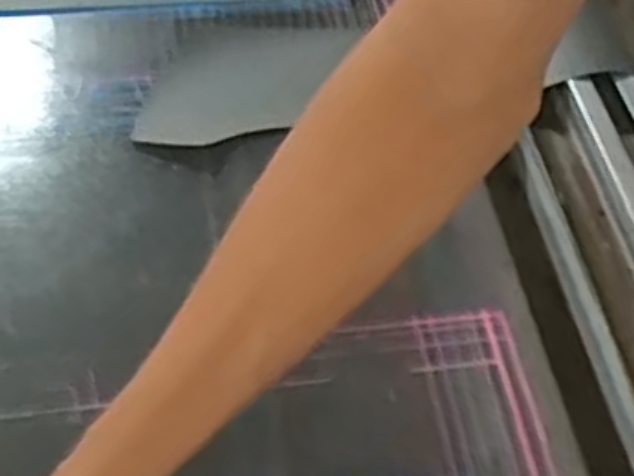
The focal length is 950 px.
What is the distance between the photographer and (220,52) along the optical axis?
68.1 cm

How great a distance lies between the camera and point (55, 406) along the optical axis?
51.9cm

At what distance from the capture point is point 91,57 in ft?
2.201

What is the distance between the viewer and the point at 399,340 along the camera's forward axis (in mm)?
553

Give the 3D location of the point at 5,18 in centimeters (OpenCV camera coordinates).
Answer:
(-22.8, -16.0, 68.0)

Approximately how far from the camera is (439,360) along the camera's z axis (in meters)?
0.546

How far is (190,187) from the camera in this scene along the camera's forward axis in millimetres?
612

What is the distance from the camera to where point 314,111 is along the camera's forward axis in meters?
0.375

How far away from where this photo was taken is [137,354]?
53.8cm

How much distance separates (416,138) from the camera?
14.12 inches

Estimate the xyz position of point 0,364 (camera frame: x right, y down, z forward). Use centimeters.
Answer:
(-17.2, 6.7, 52.8)

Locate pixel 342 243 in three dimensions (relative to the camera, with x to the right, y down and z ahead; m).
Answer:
(0.010, 0.002, 0.368)
